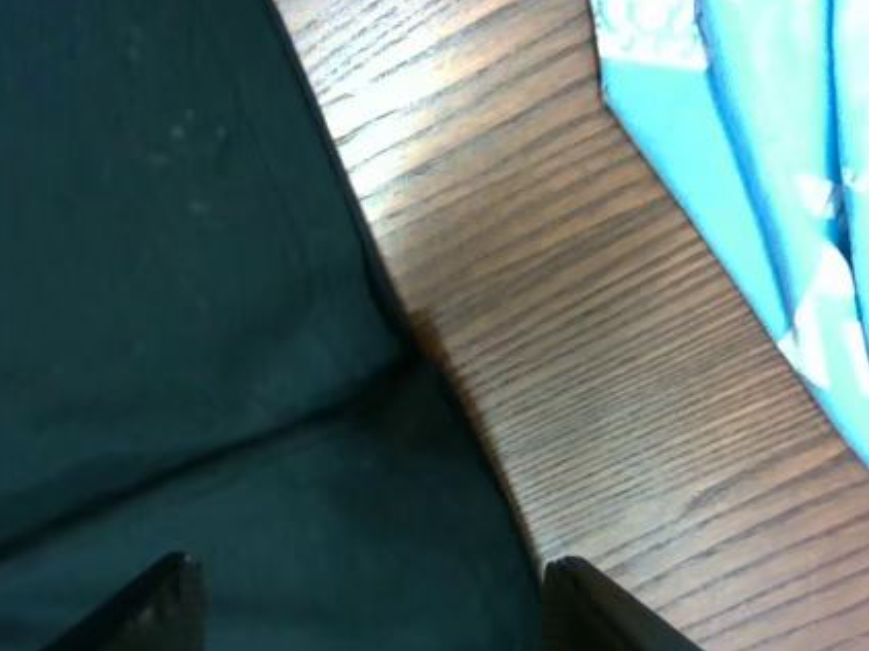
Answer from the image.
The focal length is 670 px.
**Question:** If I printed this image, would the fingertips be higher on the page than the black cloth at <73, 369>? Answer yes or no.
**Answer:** No.

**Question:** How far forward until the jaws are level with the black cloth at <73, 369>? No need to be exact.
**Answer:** 5 in.

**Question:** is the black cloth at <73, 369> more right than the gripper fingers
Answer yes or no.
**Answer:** No

